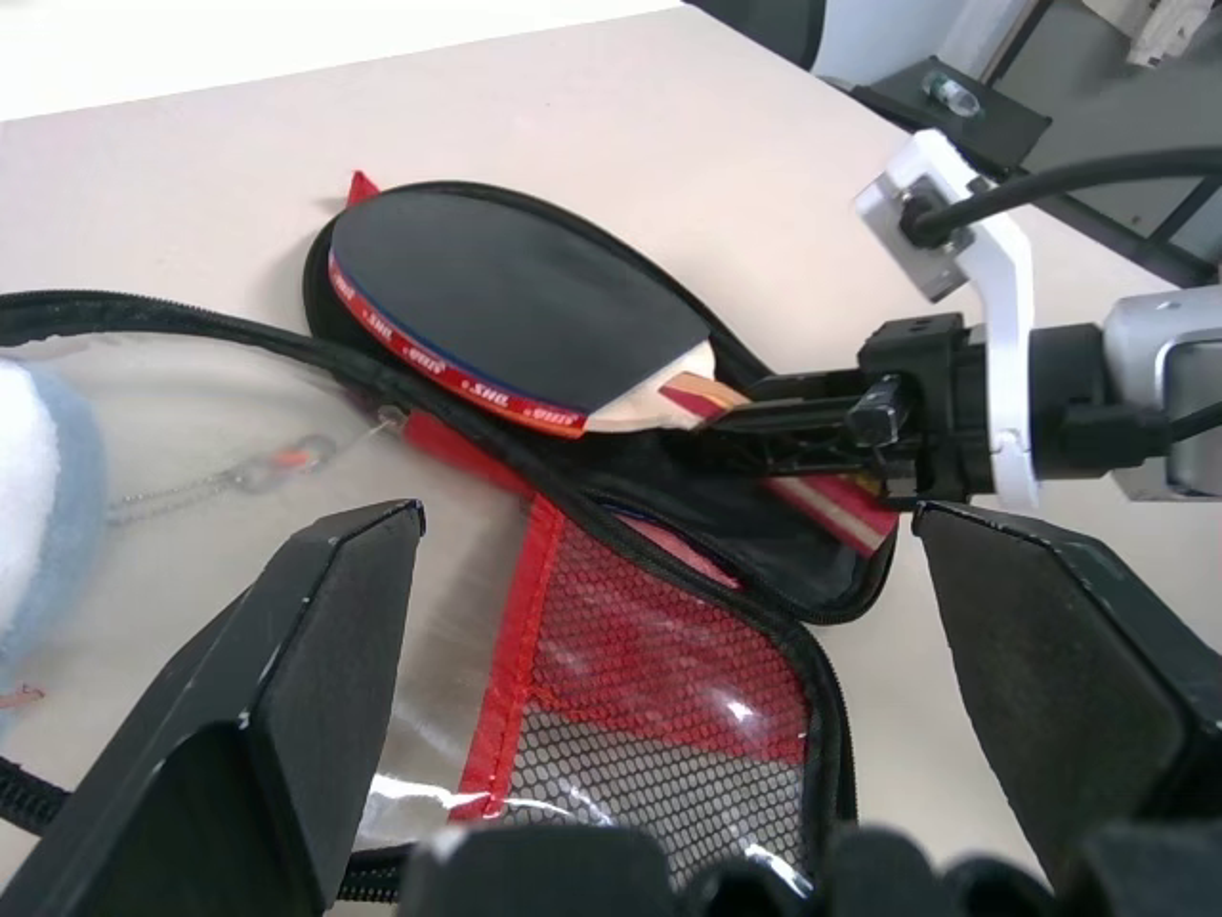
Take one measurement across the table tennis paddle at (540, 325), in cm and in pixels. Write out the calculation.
True size ≈ 15.4 cm
Opposite edges: (355, 206), (695, 425)
Apparent size = √((695 − 355)² + (425 − 206)²) = 404 px
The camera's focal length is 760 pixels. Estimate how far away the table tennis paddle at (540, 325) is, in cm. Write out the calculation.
Depth = focal length × true size ÷ apparent size = 760 × 15.4 ÷ 404 = 29.0 cm
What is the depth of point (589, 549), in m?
0.229
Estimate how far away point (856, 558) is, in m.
0.277
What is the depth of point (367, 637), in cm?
8.0
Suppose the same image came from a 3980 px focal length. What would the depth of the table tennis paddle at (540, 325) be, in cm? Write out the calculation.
Depth = focal length × true size ÷ apparent size = 3980 × 15.4 ÷ 404 = 151.7 cm
